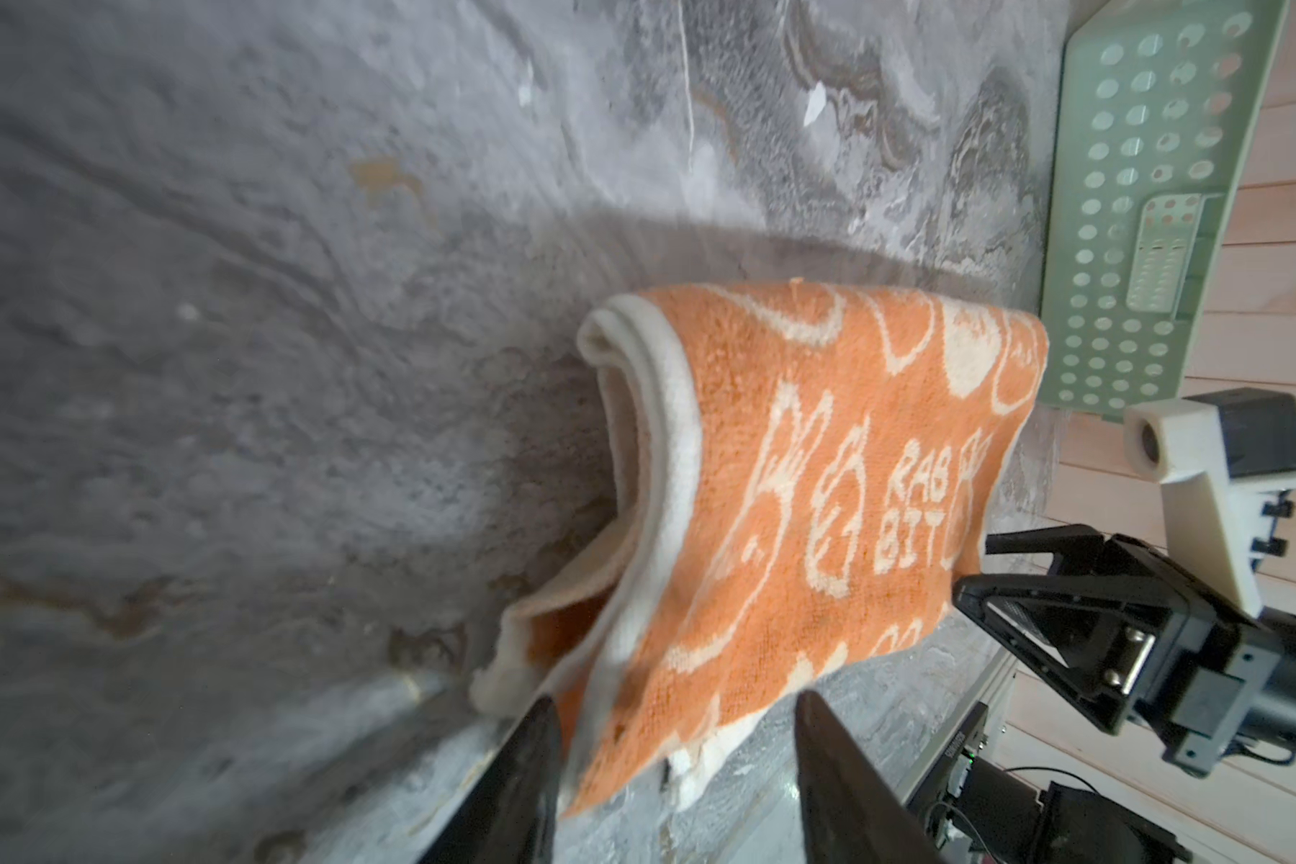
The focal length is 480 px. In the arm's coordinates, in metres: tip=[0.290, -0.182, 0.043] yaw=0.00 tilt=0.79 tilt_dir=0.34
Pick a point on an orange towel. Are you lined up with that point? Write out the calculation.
Orange towel: pixel (818, 415)
Spot straight below the gripper: (654, 708)
Error right in the picture ≈ 0.052 m
Error up in the picture ≈ 0.050 m
Picture right, in the arm's axes = (cos(yaw), sin(yaw)) = (cos(0.00), sin(0.00)) = (1.000, 0.000)
Picture up, in the arm's axes = (-sin(yaw), cos(yaw)) = (0.000, 1.000)
Move = error right × picture right + error up × picture up = 0.052 × (1.000, 0.000) + 0.050 × (0.000, 1.000) = (0.052, 0.050) m
Goal = tip + move = (0.290, -0.182) + (0.052, 0.050) = (0.342, -0.132) m
Distance to move = √(0.052² + 0.050²) = 0.072 m
Lined up (within 0.02 m)? 0.072 ≥ 0.02, so no
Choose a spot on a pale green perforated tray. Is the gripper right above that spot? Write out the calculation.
Pale green perforated tray: pixel (1168, 64)
Spot straight below the gripper: (654, 708)
Error right in the picture ≈ 0.321 m
Error up in the picture ≈ 0.192 m
Picture right, in the arm's axes = (cos(yaw), sin(yaw)) = (cos(0.00), sin(0.00)) = (1.000, 0.000)
Picture up, in the arm's axes = (-sin(yaw), cos(yaw)) = (0.000, 1.000)
Move = error right × picture right + error up × picture up = 0.321 × (1.000, 0.000) + 0.192 × (0.000, 1.000) = (0.321, 0.192) m
Goal = tip + move = (0.290, -0.182) + (0.321, 0.192) = (0.611, 0.010) m
Distance to move = √(0.321² + 0.192²) = 0.374 m
Lined up (within 0.02 m)? 0.374 ≥ 0.02, so no
